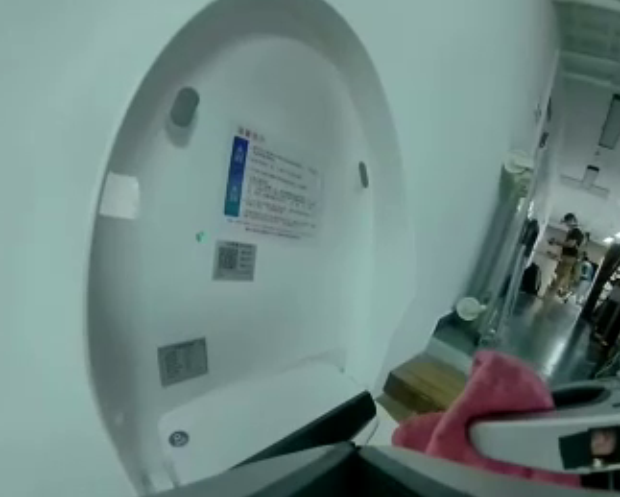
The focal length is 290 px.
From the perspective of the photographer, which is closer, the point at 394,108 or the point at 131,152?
the point at 131,152

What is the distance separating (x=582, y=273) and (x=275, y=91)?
535.1 centimetres

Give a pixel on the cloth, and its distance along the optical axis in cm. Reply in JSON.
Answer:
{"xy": [496, 398], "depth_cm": 13.8}

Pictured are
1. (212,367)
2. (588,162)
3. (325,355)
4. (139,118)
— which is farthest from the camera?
(588,162)

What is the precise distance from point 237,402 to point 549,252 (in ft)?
17.607

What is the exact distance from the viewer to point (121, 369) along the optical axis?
8.34 inches

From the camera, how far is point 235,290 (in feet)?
0.988

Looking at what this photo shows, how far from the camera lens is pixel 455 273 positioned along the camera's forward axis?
1264 mm

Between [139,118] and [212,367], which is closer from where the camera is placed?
[139,118]

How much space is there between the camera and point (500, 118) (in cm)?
106.0

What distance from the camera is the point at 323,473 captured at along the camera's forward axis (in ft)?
0.239

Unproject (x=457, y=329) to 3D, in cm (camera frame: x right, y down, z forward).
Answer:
(80.4, 42.3, 140.6)

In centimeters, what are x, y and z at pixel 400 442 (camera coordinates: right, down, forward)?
(6.4, 14.0, 17.4)

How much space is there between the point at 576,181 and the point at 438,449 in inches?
218.99

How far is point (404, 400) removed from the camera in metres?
1.014

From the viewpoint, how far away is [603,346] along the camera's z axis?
171.9 cm

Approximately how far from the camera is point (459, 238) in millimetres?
1133

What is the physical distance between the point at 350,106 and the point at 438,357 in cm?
125.6
